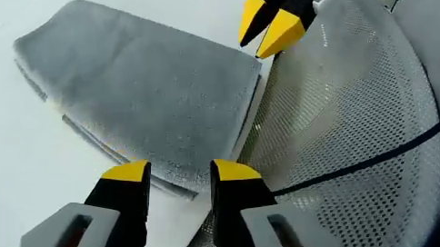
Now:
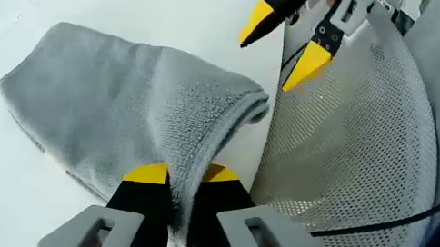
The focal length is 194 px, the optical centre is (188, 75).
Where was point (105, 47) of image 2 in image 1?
[114, 21]
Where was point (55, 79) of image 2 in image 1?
[66, 43]
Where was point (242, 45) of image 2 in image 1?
moved
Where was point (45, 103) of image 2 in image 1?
[54, 60]
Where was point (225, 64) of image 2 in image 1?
[222, 41]
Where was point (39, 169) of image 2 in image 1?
[37, 118]
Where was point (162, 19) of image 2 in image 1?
[168, 4]
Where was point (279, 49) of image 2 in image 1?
hidden
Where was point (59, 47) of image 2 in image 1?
[74, 19]
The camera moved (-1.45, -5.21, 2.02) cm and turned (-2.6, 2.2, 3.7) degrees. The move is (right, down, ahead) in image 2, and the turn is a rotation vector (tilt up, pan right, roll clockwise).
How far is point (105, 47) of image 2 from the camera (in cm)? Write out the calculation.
Match in image 1: (114, 21)
Lens distortion: too large to triangulate
Depth ≈ 24.8 cm
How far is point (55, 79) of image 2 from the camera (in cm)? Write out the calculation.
Match in image 1: (66, 43)
Lens distortion: too large to triangulate
Depth ≈ 21.7 cm
